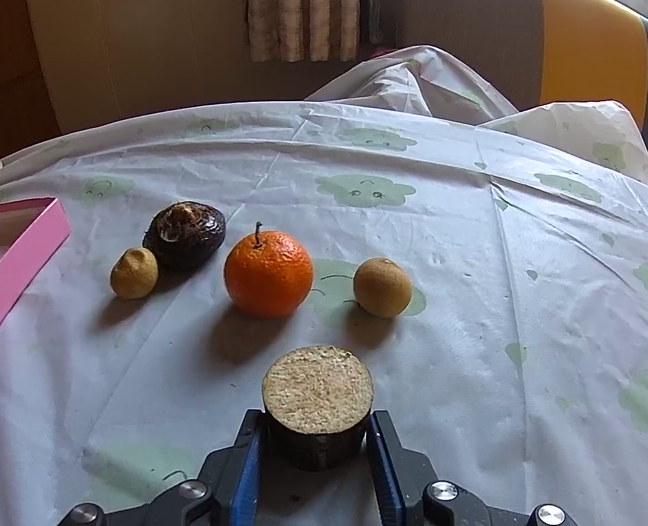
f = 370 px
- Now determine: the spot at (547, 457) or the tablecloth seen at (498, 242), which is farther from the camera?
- the tablecloth seen at (498, 242)
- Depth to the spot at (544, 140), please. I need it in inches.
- roughly 17.7 in
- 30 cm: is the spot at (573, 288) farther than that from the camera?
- no
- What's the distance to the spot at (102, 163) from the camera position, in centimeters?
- roughly 31.1 cm
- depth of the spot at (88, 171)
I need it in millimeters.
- roughly 302 mm
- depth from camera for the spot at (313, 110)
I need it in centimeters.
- roughly 36.4 cm
